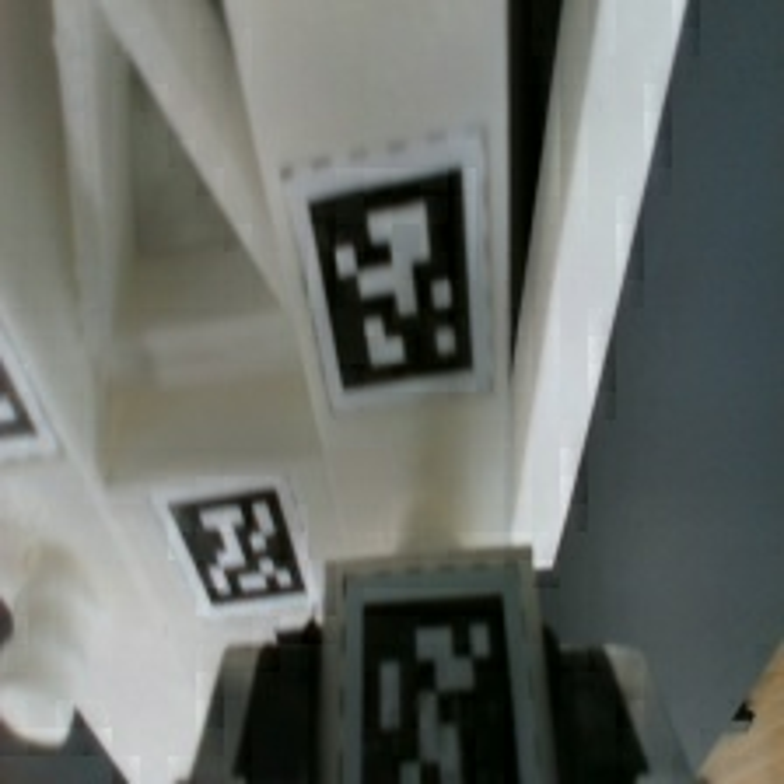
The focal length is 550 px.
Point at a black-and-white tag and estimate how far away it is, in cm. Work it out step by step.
Position in the image: (393, 250)
Opposite edges: (309, 289), (485, 260)
Apparent size = sqrt((485 - 309)^2 + (289 - 260)^2) = 178 px
True size: about 2.4 cm
Distance from the camera = focal length * true size / apparent size = 550 * 2.4 / 178 = 7.4 cm
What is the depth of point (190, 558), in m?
0.106
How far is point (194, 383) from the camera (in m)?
0.098
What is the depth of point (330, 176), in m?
0.070
